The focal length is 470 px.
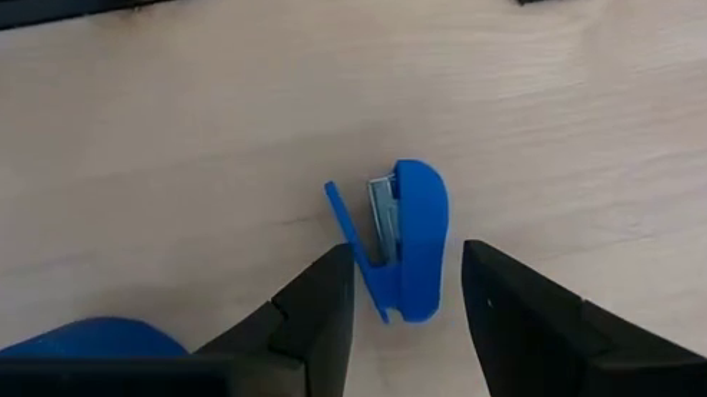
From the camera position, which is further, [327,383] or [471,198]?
[471,198]

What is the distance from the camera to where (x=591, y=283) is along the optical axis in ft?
0.427

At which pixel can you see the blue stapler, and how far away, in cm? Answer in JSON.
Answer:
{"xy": [415, 214], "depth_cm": 11.4}

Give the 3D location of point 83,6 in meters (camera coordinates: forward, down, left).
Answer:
(0.129, -0.054, 0.076)

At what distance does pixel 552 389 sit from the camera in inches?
2.58

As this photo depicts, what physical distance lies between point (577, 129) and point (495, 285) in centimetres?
7.2

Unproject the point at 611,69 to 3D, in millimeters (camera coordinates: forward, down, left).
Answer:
(133, -38, -76)

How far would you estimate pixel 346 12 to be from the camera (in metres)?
0.132

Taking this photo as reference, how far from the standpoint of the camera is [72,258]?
0.126 meters

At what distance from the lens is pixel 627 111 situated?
5.23 inches

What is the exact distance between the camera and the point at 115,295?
0.414ft

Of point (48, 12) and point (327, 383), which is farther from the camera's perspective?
point (48, 12)

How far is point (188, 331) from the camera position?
12.6 centimetres

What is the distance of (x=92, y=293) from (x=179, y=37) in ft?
0.243

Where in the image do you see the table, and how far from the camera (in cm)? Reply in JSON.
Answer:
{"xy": [118, 135], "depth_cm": 12.8}

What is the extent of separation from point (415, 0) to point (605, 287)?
9.9 cm

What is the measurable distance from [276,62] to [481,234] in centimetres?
7.6

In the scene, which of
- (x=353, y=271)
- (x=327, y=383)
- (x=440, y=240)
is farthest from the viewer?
(x=440, y=240)

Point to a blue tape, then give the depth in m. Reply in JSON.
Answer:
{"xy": [86, 337], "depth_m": 0.109}

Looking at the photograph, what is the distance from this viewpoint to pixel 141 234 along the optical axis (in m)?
0.127
